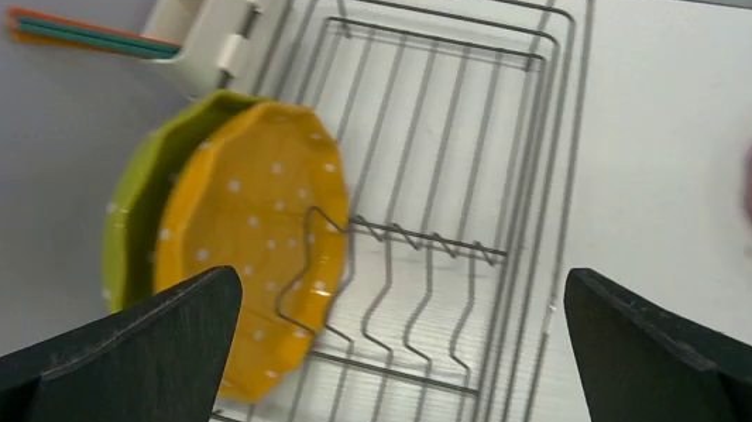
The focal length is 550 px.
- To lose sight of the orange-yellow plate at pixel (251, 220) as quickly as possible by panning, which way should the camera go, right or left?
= right
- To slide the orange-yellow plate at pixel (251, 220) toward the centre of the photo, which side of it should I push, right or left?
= left
